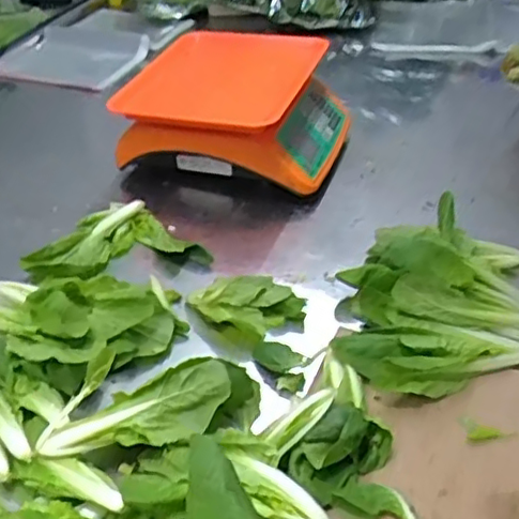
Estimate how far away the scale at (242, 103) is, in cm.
95.0
